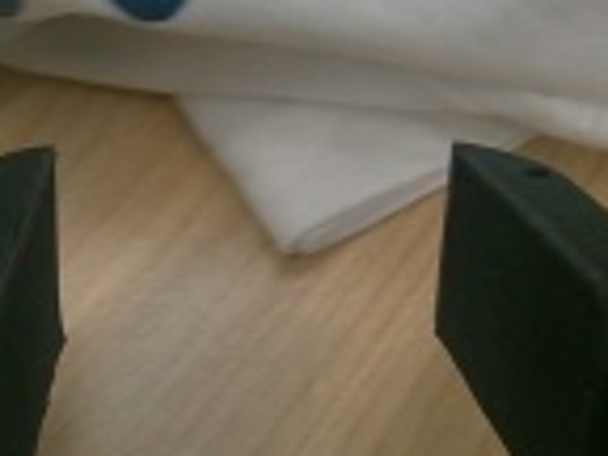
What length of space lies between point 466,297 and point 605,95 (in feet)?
0.160

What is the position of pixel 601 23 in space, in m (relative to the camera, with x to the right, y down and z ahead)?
(0.037, -0.026, 0.120)

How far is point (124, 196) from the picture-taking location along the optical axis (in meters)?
0.136

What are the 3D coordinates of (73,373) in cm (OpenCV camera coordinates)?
(-3.2, 2.0, 12.4)

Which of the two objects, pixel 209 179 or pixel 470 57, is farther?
pixel 209 179

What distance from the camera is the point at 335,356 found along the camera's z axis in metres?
0.132

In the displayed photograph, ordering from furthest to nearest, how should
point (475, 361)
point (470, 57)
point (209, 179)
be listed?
point (209, 179), point (470, 57), point (475, 361)

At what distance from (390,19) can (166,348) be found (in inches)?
2.10

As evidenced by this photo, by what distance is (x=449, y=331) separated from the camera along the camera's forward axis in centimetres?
10.1

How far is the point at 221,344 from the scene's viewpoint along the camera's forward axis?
12.9cm

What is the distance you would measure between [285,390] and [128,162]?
0.041 metres

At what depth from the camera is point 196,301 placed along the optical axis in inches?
5.17

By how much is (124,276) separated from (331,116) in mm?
40

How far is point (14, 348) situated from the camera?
0.247 ft

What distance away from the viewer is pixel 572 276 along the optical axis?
0.078 meters

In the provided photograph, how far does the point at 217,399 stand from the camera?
0.126 meters

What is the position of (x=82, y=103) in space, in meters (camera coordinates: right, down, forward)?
(-0.035, -0.020, 0.142)

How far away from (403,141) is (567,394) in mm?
68

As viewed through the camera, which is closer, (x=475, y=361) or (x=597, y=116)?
(x=475, y=361)

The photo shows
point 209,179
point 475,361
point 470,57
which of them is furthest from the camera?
point 209,179

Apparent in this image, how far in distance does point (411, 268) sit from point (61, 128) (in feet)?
0.188

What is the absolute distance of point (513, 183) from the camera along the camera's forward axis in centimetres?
9.1
